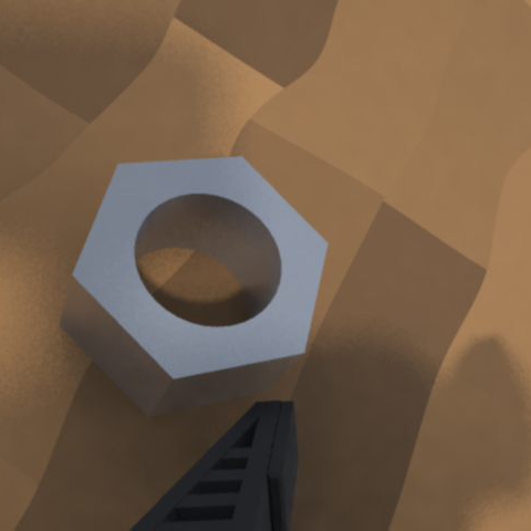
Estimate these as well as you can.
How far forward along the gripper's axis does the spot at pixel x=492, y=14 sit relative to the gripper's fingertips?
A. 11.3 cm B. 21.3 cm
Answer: A
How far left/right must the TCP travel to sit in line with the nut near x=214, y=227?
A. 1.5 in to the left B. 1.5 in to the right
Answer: A
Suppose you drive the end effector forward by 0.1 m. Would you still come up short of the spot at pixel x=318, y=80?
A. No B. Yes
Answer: A
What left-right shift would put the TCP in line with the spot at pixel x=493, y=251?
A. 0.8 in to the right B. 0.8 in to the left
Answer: A
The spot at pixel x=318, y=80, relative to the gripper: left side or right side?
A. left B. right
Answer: A
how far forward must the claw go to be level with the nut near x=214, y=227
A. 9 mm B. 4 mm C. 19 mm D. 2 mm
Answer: C
